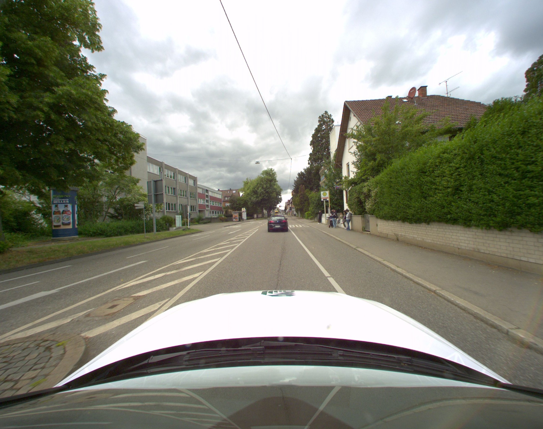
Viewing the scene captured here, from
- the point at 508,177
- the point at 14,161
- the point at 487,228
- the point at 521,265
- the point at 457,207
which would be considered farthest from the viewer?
the point at 14,161

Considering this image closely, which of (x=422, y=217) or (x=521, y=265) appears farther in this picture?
(x=422, y=217)

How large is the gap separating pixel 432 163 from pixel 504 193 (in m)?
2.22

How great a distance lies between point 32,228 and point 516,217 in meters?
27.0

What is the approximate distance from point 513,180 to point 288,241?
782cm

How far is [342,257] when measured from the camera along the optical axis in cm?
639

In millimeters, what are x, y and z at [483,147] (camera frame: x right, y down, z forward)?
(4647, -1446, 4538)

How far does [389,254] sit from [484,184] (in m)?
2.80

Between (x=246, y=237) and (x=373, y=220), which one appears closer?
(x=373, y=220)

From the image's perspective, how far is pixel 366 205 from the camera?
1125 centimetres

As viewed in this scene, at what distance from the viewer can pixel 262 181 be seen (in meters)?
67.5

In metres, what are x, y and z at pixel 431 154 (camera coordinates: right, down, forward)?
(4.68, -1.75, 6.09)

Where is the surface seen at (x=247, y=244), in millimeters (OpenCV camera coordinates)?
(-1354, 1457, 9755)

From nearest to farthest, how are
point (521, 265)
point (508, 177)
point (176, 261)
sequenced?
point (508, 177), point (521, 265), point (176, 261)

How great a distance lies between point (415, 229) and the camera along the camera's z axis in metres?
7.62

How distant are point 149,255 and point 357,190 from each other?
37.2 ft

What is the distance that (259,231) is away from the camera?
16956 millimetres

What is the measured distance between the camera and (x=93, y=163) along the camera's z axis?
511 inches

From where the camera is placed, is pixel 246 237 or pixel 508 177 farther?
pixel 246 237

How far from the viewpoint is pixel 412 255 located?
598 centimetres

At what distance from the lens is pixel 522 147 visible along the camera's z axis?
374cm

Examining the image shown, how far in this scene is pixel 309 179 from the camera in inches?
2236

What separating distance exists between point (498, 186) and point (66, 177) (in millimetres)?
16695
